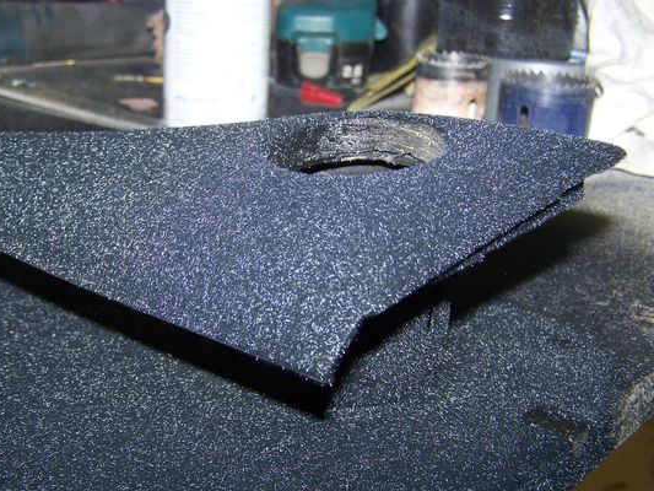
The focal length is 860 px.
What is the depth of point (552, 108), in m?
0.53
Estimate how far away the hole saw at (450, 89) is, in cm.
62.6
